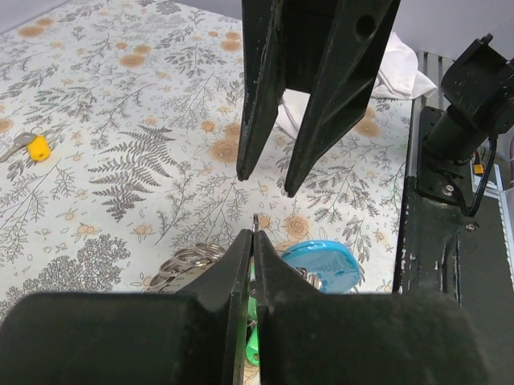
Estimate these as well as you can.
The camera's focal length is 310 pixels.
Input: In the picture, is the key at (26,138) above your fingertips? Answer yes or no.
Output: Yes
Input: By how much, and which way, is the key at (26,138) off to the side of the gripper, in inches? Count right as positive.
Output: -11.4
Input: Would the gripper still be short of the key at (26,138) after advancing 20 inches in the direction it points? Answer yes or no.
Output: No
